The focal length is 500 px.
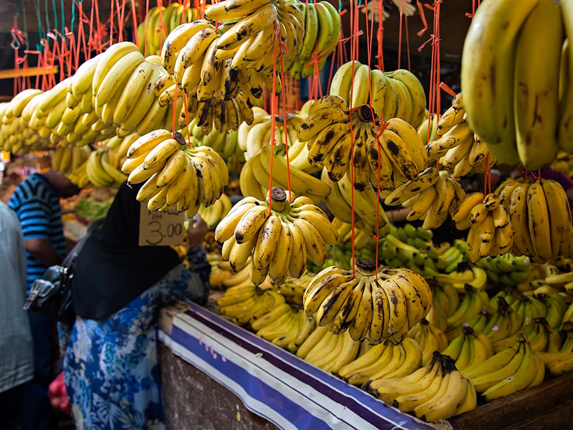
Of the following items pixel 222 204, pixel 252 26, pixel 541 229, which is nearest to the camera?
pixel 252 26

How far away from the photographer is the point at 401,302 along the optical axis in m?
1.25

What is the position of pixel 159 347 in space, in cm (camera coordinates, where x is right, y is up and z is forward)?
(-71, -74, 280)

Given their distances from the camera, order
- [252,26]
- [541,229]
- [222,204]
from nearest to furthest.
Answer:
[252,26]
[541,229]
[222,204]

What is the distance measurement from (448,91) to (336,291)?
64cm

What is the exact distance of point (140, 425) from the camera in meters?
2.72

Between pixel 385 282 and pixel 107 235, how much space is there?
5.79 ft

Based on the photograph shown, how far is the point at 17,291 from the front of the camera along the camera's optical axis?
2.79 m

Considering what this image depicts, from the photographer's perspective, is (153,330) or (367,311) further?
(153,330)

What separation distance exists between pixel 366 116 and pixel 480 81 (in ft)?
2.11

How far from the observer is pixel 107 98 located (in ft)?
5.55

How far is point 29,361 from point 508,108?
9.52 feet

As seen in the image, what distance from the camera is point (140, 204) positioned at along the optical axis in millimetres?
2498

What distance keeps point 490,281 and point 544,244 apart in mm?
1518

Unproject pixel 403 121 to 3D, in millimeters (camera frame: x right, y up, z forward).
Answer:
(330, 262, 1384)

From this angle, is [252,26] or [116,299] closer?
[252,26]

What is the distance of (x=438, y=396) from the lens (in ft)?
4.95

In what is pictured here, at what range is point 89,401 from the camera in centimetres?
273

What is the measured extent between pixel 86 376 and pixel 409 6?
249cm

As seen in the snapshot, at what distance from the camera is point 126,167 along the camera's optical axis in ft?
4.87

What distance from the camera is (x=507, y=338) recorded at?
1.99 meters

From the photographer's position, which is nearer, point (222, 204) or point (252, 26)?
point (252, 26)

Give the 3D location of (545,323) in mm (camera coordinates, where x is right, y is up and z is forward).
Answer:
(1068, -446, 2016)
